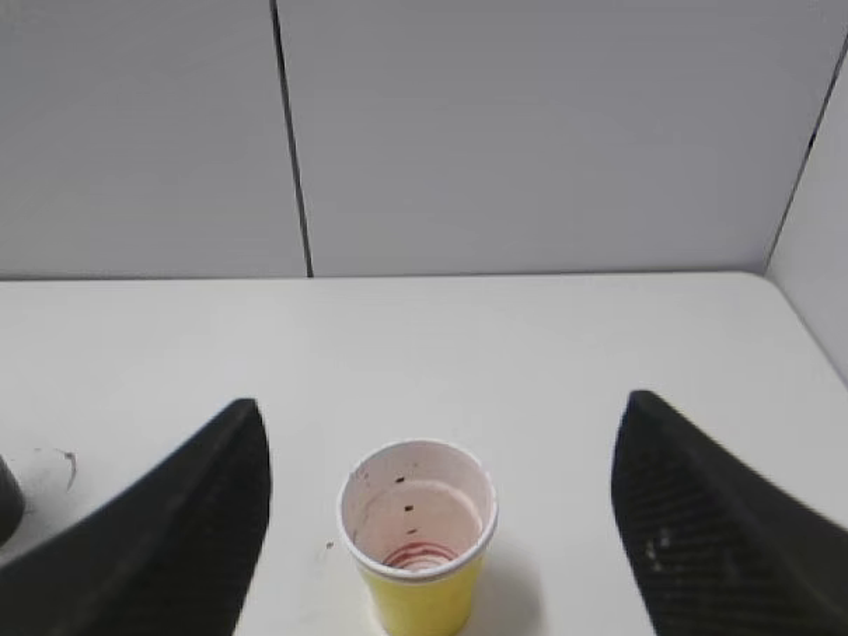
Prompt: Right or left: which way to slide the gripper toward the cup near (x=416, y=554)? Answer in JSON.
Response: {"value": "left"}

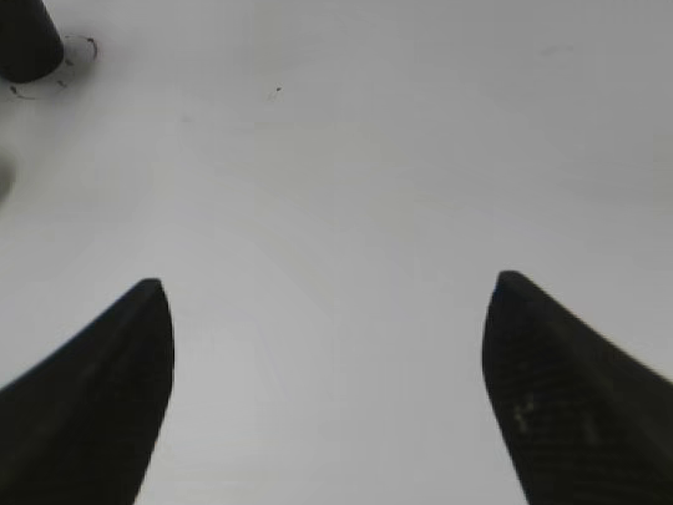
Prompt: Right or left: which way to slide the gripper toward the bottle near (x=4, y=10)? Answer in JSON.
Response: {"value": "left"}

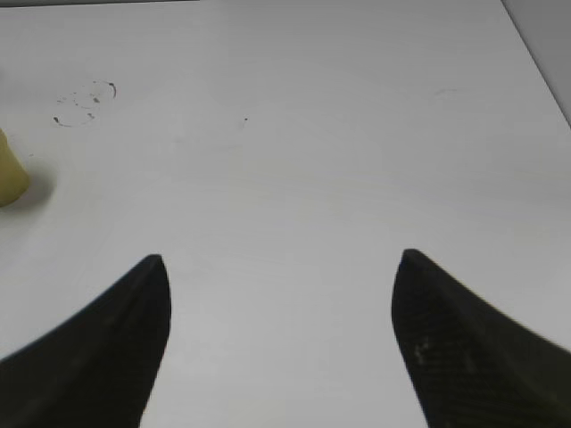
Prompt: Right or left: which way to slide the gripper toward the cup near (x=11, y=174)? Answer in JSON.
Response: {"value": "left"}

